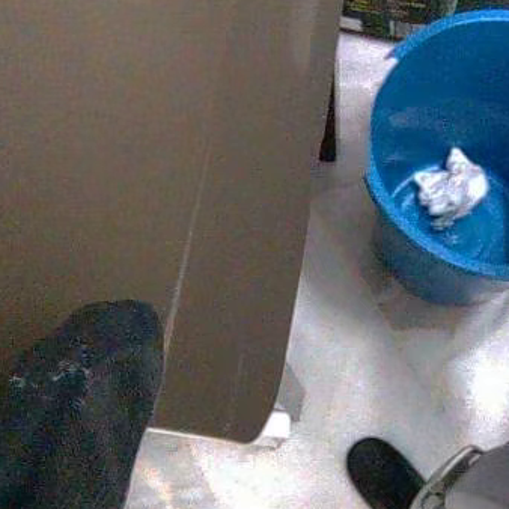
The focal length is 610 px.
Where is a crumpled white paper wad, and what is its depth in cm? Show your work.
Position in the image: (451, 187)
Opposite edges: (423, 206), (480, 166)
Size in the image = √((480 − 423)² + (206 − 166)²) = 70 px
Actual size ≈ 8.7 cm
Distance = focal length × actual size / size in the image = 610 × 8.7 / 70 = 75.8 cm
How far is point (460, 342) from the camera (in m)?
0.720
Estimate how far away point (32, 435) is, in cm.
6.2
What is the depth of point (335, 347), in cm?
72.1
